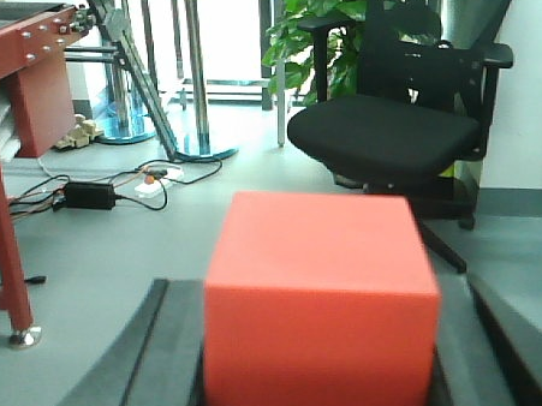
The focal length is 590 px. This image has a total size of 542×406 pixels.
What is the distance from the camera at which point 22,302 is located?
1545 millimetres

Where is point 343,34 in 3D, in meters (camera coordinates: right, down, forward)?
(0.279, -0.658, 2.246)

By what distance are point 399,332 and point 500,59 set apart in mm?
1456

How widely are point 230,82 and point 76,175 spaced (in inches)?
38.55

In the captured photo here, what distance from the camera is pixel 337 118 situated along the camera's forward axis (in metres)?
1.735

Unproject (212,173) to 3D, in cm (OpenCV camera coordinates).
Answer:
(-24.1, -12.3, 244.6)

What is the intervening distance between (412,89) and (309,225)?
1.895 metres

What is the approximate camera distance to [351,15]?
2009 mm

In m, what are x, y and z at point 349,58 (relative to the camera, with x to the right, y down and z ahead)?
(0.302, -0.564, 2.247)

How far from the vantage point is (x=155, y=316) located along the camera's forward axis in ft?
0.301

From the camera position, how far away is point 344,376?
0.082m

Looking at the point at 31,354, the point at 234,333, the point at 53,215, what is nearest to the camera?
the point at 234,333

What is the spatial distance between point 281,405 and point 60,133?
67.53 inches

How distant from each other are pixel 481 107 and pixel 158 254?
1.102 metres

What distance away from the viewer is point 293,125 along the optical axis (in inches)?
66.70

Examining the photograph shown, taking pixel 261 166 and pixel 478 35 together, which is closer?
pixel 478 35

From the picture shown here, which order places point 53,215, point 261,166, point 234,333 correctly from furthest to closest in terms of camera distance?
1. point 261,166
2. point 53,215
3. point 234,333

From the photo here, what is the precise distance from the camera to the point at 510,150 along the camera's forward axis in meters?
1.966

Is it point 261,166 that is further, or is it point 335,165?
point 261,166

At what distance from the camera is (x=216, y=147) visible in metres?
2.602

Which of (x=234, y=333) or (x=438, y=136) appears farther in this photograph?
(x=438, y=136)

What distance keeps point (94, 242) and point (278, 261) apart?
2.016 meters

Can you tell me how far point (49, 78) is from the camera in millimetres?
1604
